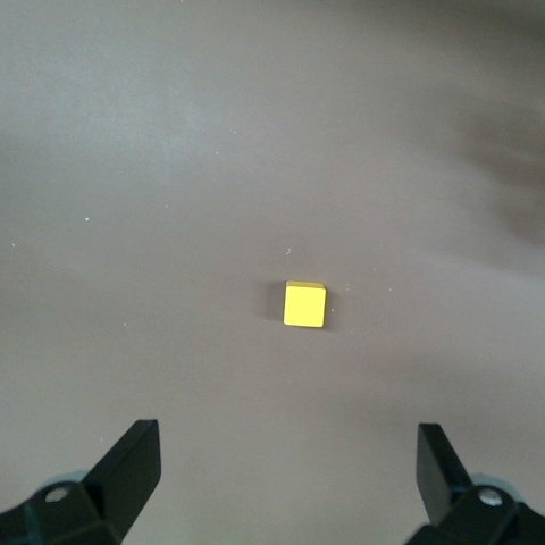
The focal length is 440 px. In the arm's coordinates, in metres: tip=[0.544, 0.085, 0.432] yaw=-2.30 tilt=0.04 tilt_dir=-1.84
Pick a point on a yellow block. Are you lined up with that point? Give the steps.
Yellow block: pixel (302, 307)
Spot straight below the gripper: (299, 291)
Offset right in the image ≈ 0.004 m
Offset up in the image ≈ -0.019 m
Image right, in the arm's axes = (cos(yaw), sin(yaw)) = (cos(-2.30), sin(-2.30)) = (-0.666, -0.746)
Image up, in the arm's axes = (-sin(yaw), cos(yaw)) = (0.746, -0.666)
Move = offset right * image right + offset up * image up = 0.004 * (-0.666, -0.746) + (-0.019) * (0.746, -0.666) = (-0.017, 0.010) m
Target = tip + move = (0.544, 0.085) + (-0.017, 0.010) = (0.527, 0.095) m
Distance to move = sqrt((-0.017)^2 + 0.010^2) = 0.01972 m
Lined up (within 0.02 m)? 0.01972 < 0.02, so yes
